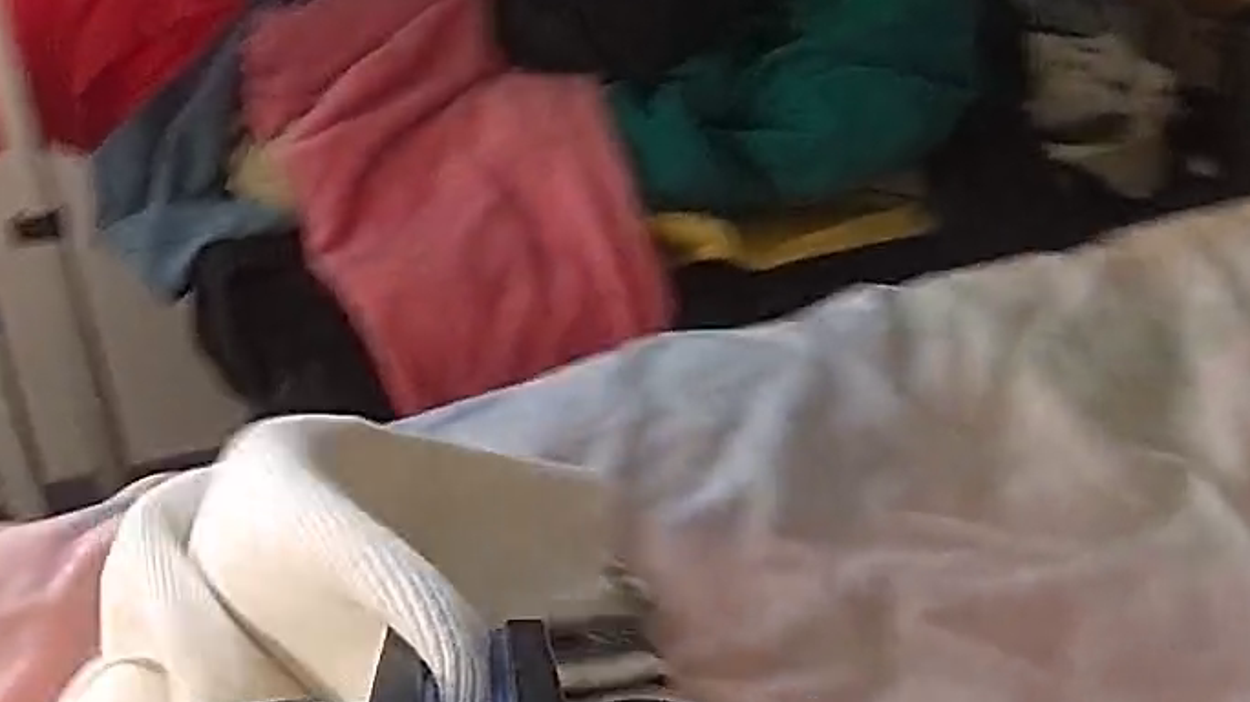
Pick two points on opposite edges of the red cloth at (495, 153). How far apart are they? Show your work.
Physical span ≈ 29.1 cm
Endpoints: (302, 238), (603, 107)
Apparent span = √((603 − 302)² + (238 − 107)²) = 328 px
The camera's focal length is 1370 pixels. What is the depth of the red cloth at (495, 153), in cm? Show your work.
Depth = focal length × physical span / apparent span = 1370 × 29.1 / 328 = 121.5 cm
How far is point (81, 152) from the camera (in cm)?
123.7
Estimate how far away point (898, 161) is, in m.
1.112
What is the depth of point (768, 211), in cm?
111.6
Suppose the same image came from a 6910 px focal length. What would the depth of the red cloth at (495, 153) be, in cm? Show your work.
Depth = focal length × physical span / apparent span = 6910 × 29.1 / 328 = 613.1 cm
